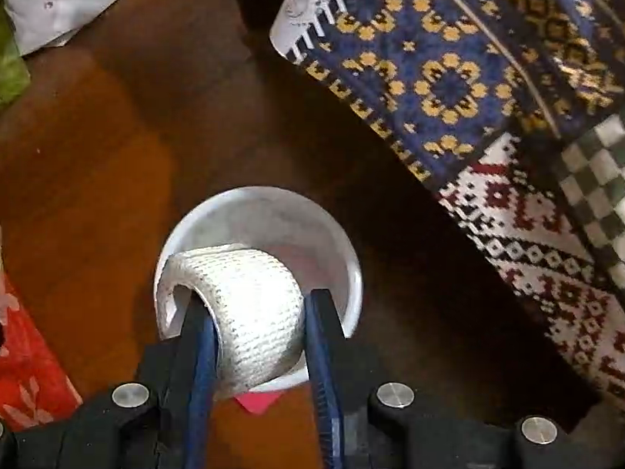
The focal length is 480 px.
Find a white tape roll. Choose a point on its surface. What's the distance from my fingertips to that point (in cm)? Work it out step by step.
Where the fingertips would meet: at (256, 319), depth: about 12.9 cm
White tape roll: at (252, 296), depth: about 11.0 cm
Forward = object depth - fingertip depth = 11.0 - 12.9 = -1.9 cm
Right of the fingertips: about -0.1 cm
Down from the fingertips: about -1.1 cm
Total distance = sqrt(forward^2 + right^2 + down^2) = sqrt((-1.9)^2 + (-0.1)^2 + (-1.1)^2) = 2.2 cm
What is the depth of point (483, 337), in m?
0.532
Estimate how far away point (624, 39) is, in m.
0.179
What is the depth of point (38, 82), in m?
0.756
